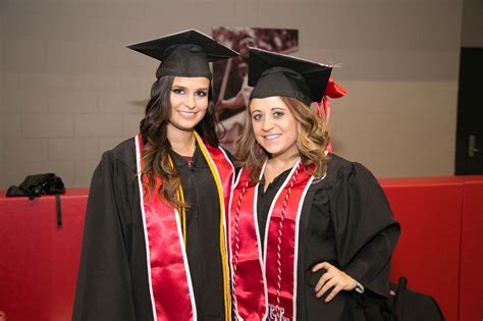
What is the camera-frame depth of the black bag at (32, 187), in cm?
210.9
